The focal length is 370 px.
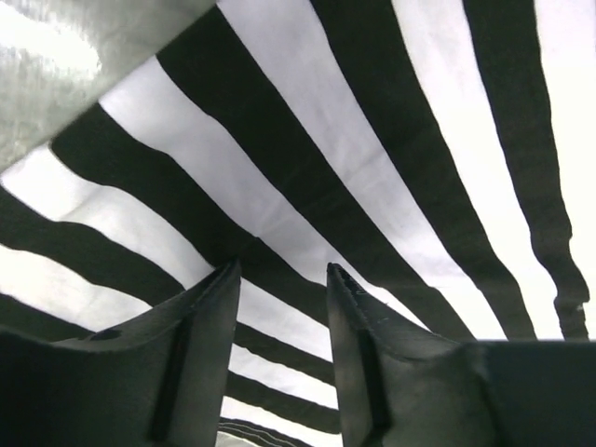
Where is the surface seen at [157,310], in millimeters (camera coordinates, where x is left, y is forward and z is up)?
(35, 92, -22)

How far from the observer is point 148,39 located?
0.300 ft

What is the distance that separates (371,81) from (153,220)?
8.7 cm

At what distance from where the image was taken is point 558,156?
0.509 ft

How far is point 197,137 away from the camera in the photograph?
11.1 cm

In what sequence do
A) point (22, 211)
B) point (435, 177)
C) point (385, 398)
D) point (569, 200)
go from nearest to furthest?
1. point (385, 398)
2. point (22, 211)
3. point (435, 177)
4. point (569, 200)

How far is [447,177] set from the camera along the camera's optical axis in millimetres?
148

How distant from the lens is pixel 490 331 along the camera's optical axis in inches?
9.66

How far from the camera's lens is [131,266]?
0.451 ft

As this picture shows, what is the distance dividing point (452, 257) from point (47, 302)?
0.179 metres

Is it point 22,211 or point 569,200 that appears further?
point 569,200

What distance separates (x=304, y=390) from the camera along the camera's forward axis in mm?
246

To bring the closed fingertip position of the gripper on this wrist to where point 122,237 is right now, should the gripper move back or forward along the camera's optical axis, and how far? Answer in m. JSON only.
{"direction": "back", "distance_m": 0.022}

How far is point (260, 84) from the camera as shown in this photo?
0.347 feet

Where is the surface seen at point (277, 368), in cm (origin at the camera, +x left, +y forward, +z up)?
(1.2, 21.9, -8.6)

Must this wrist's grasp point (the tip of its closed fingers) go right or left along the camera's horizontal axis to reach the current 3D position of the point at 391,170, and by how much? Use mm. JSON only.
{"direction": "right", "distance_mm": 42}

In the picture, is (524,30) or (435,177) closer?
(524,30)

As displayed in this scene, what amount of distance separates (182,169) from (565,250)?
21.0 centimetres

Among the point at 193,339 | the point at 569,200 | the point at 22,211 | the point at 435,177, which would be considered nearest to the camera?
the point at 193,339

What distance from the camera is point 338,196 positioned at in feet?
0.465

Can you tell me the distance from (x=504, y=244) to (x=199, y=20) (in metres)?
0.174

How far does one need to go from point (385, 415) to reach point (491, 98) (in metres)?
0.117

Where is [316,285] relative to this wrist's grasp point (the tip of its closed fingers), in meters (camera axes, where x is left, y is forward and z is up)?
(-0.015, 0.025, -0.011)

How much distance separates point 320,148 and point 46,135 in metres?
0.082

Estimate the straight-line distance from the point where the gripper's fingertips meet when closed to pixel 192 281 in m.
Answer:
0.038

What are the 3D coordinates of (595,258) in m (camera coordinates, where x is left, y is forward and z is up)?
(-0.179, 0.216, -0.019)

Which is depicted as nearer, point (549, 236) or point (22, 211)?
point (22, 211)
